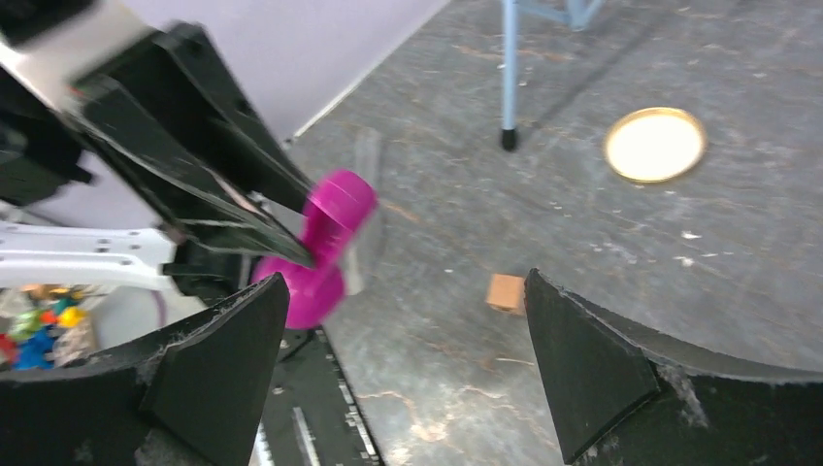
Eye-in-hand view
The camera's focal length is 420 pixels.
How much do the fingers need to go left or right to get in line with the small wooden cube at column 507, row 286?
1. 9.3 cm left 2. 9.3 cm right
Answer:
2.
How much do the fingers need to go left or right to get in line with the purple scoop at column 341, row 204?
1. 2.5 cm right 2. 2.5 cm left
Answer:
2.
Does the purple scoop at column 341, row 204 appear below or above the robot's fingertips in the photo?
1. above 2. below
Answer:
1.
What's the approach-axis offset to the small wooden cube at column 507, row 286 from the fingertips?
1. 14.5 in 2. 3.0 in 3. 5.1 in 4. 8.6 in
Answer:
3.
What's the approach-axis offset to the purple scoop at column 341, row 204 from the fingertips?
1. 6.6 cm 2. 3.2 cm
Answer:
2.
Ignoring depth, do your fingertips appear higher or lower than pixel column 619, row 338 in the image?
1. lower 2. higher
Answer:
2.
